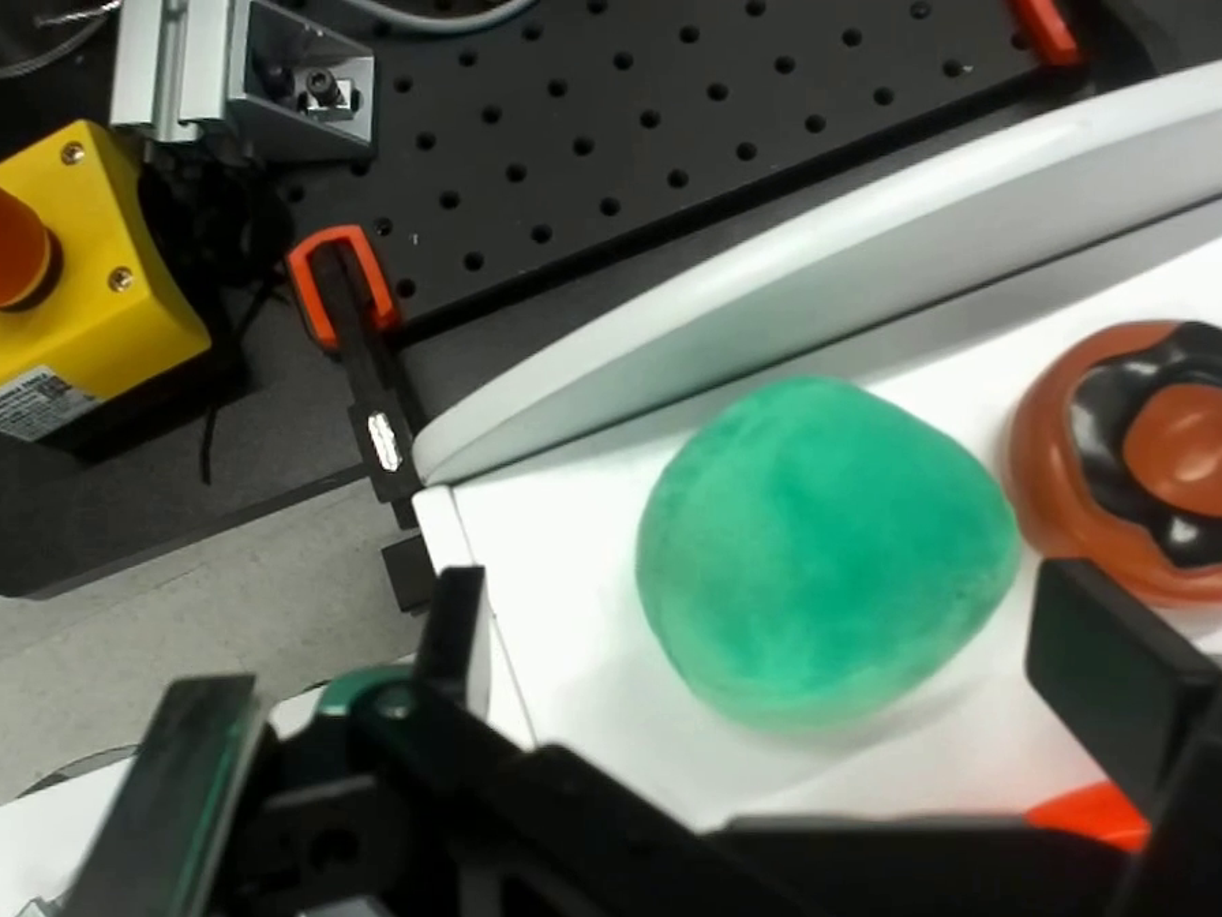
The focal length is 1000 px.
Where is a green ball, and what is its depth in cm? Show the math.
Pixel: (824, 553)
Edges: (686, 683), (939, 430)
Apparent size = sqrt((939 - 686)**2 + (683 - 430)**2) = 358 px
Actual size ~ 6.3 cm
Distance = focal length * actual size / apparent size = 1000 * 6.3 / 358 = 17.6 cm
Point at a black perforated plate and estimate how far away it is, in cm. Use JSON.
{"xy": [629, 150], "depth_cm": 35.1}
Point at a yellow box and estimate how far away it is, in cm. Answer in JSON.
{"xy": [81, 232], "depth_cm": 31.0}
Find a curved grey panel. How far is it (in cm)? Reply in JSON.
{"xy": [872, 280], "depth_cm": 20.3}
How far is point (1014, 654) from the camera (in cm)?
21.3
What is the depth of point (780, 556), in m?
0.163
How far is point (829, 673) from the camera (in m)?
0.162
